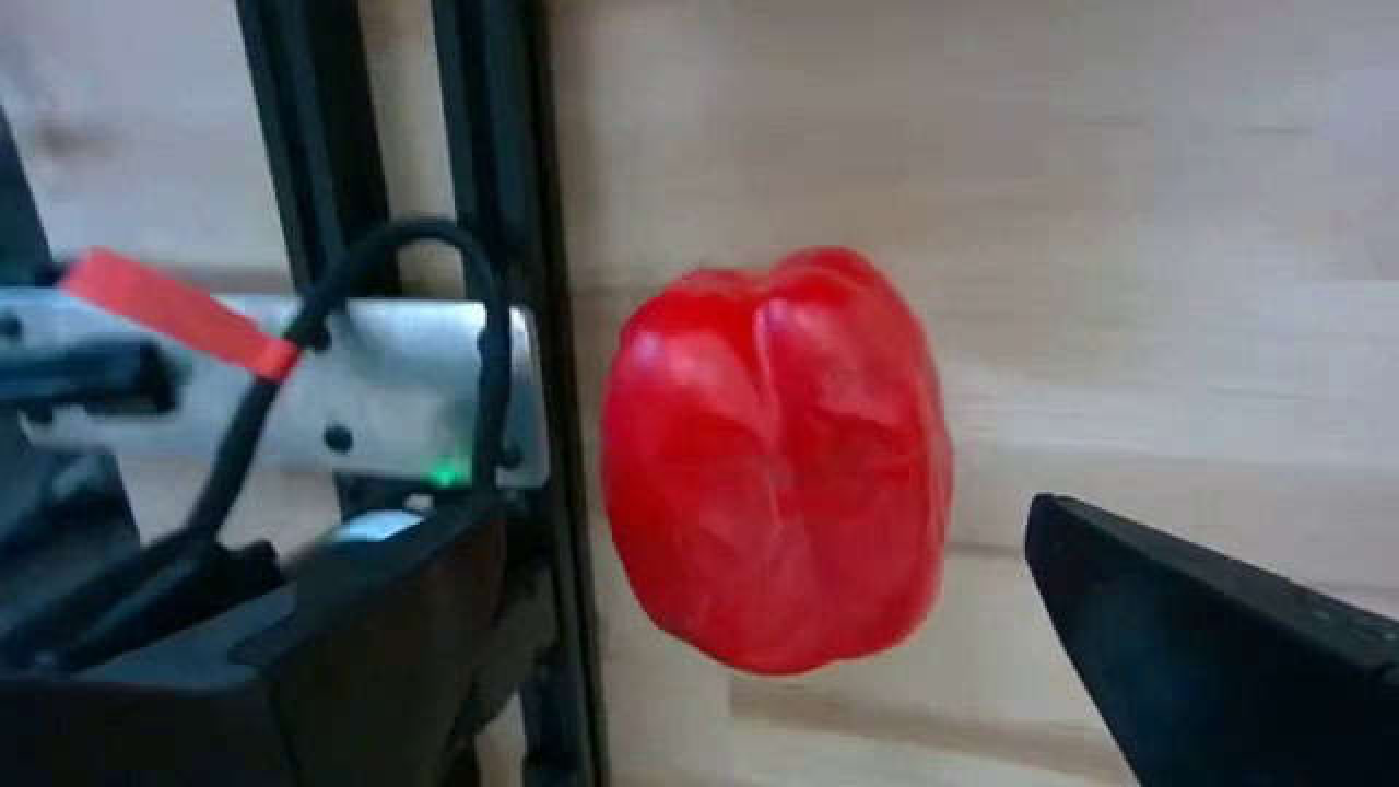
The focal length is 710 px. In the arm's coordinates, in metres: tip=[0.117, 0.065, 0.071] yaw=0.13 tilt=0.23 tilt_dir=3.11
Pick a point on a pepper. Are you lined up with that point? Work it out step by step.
Pepper: at (779, 455)
Where the gripper would land: (788, 465)
Offset right in the image ≈ -0.002 m
Offset up in the image ≈ 0.002 m
Image right, in the arm's axes = (cos(yaw), sin(yaw)) = (cos(0.13), sin(0.13)) = (0.992, 0.130)
Image up, in the arm's axes = (-sin(yaw), cos(yaw)) = (-0.130, 0.992)
Move = offset right × image right + offset up × image up = -0.002 × (0.992, 0.130) + 0.002 × (-0.130, 0.992) = (-0.002, 0.002) m
Target = tip + move = (0.117, 0.065) + (-0.002, 0.002) = (0.115, 0.067) m
Distance to move = √((-0.002)² + 0.002²) = 0.003 m
Lined up (within 0.02 m)? 0.003 < 0.02, so yes
